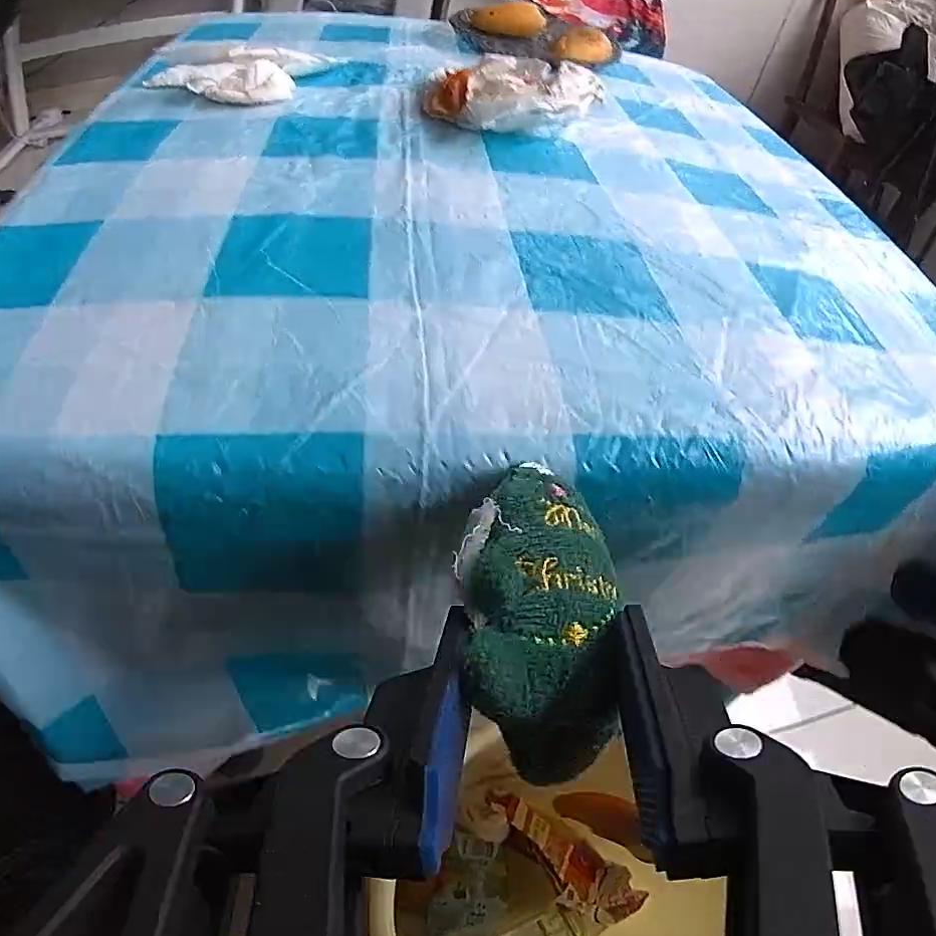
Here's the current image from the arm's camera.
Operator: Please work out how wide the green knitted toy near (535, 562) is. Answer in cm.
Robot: 2.5 cm
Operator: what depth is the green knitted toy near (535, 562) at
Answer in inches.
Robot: 4.7 in
